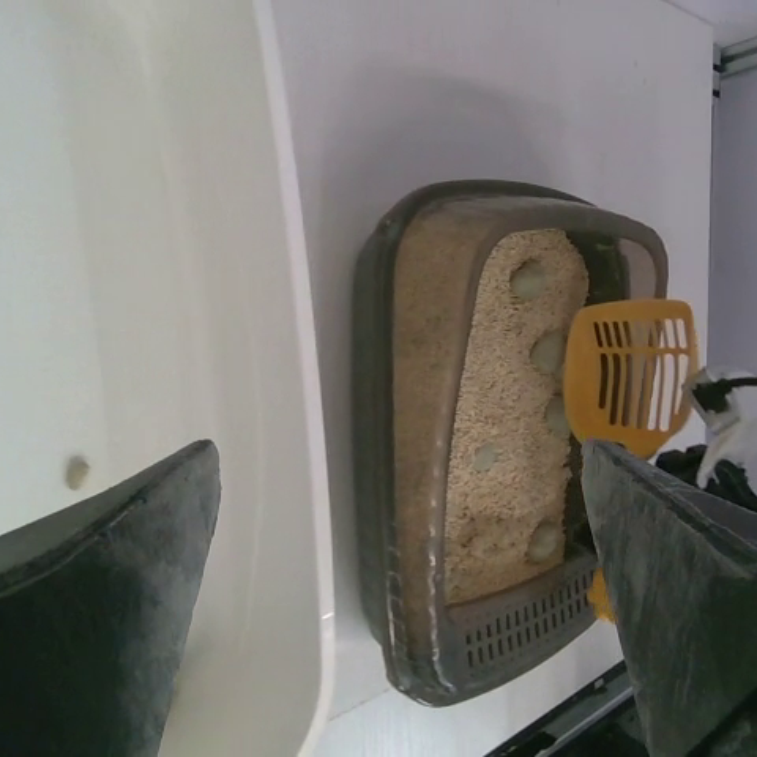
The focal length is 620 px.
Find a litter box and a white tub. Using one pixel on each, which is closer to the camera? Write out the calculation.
Litter box: pixel (454, 637), depth ≈ 39.8 cm
White tub: pixel (104, 283), depth ≈ 31.9 cm
Depths: 31.9 < 39.8
Answer: white tub
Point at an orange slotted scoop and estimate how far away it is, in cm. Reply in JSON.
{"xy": [633, 347], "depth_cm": 47.1}
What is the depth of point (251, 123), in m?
0.288
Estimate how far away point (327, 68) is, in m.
0.392
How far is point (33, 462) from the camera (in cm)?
30.5
